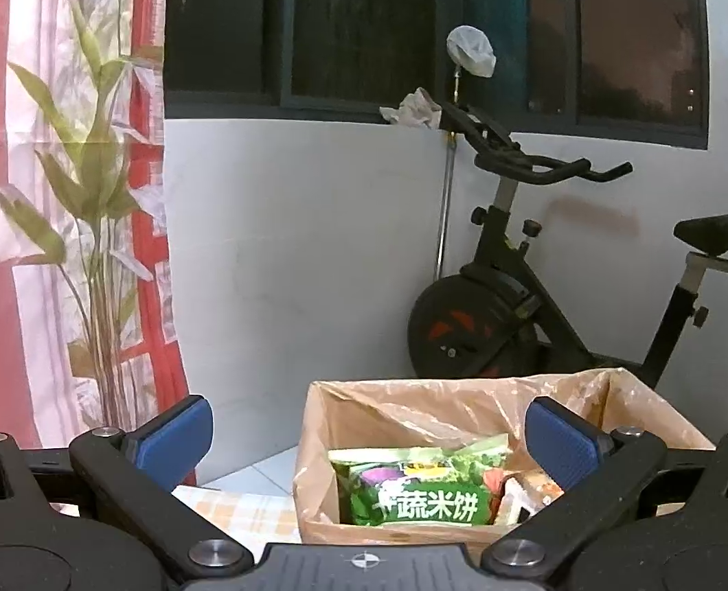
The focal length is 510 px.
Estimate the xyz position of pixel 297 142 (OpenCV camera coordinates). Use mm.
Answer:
(-180, -414, 1340)

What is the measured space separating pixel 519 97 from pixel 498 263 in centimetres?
72.0

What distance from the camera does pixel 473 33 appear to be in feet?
5.39

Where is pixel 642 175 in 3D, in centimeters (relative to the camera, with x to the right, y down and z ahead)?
(80.4, -34.1, 129.4)

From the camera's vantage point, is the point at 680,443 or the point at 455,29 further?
the point at 455,29

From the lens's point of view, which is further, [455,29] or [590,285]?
[455,29]

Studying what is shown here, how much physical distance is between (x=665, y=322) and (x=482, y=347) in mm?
550

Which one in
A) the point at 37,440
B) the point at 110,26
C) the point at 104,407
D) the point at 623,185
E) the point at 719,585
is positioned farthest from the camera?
the point at 623,185

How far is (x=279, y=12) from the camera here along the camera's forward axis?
132.8 cm

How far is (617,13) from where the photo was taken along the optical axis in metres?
1.33

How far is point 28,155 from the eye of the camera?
468 mm

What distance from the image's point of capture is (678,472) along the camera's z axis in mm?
80

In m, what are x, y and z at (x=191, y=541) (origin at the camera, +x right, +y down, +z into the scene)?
(-0.024, 0.035, 0.063)

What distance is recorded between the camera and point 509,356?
1.44 meters

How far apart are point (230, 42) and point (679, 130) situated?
4.350 feet

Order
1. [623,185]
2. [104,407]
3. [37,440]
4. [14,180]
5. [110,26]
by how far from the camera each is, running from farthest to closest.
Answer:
[623,185] → [104,407] → [110,26] → [37,440] → [14,180]

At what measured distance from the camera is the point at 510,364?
1.44 metres

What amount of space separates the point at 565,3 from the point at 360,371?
1.45 m

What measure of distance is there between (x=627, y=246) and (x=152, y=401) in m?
1.31

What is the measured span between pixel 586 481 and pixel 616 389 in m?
0.40

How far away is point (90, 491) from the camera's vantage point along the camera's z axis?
0.08 meters

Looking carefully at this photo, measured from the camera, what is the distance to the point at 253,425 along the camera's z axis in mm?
1408

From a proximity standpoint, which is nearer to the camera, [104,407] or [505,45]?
[104,407]
